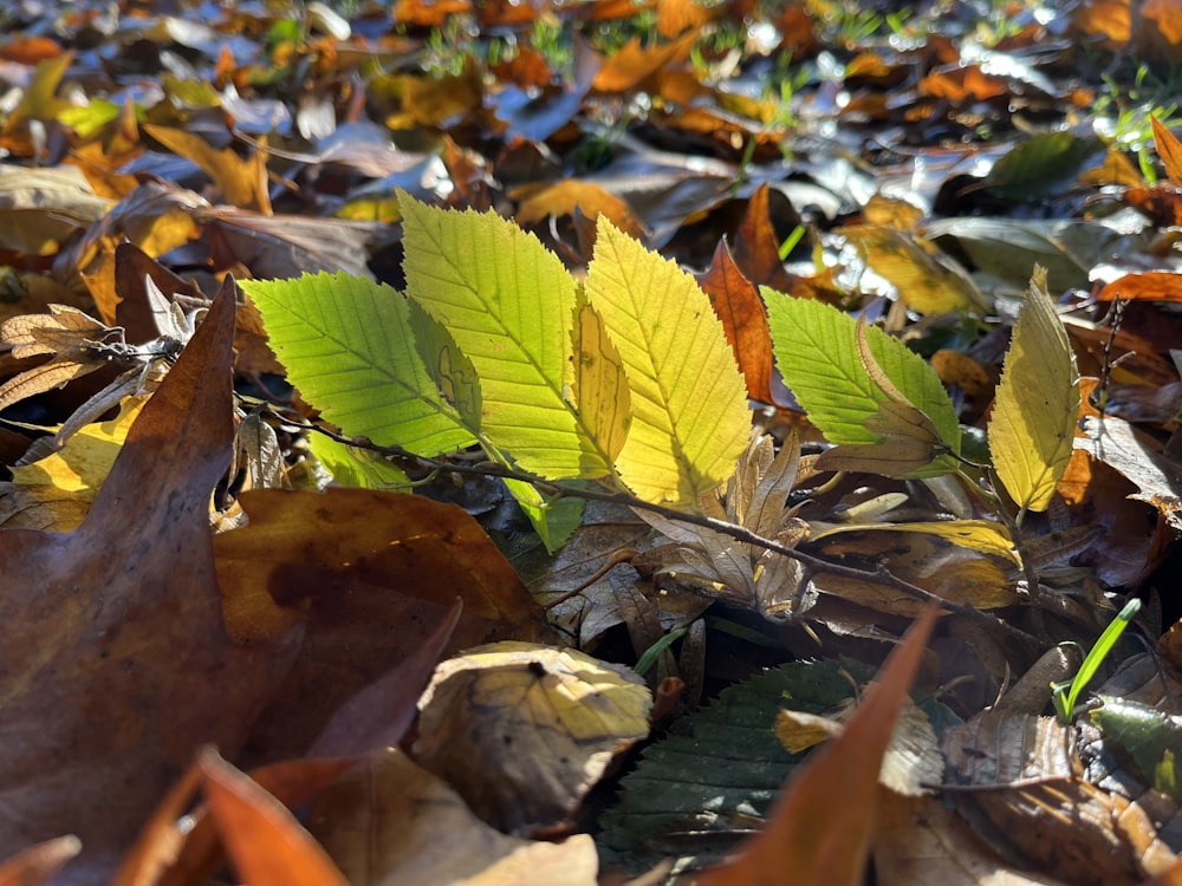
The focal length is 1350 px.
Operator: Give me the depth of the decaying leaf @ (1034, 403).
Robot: 29.1 cm.
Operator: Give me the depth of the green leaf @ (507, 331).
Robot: 29.0 cm.
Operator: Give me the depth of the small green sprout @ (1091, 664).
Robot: 27.9 cm.
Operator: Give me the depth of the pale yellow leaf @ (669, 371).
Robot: 28.7 cm.
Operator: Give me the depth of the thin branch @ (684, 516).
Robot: 30.4 cm.
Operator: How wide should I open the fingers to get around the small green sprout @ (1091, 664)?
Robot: 0.4 cm.
